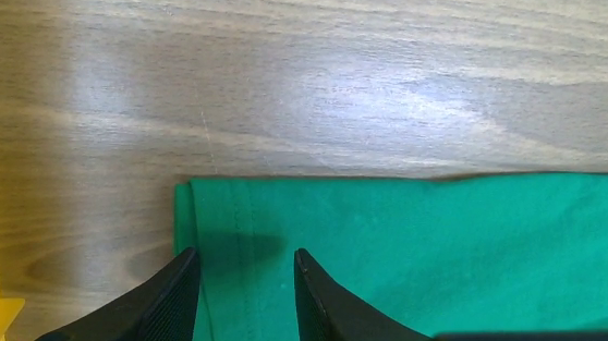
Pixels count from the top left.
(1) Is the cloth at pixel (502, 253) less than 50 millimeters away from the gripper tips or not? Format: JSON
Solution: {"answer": false}
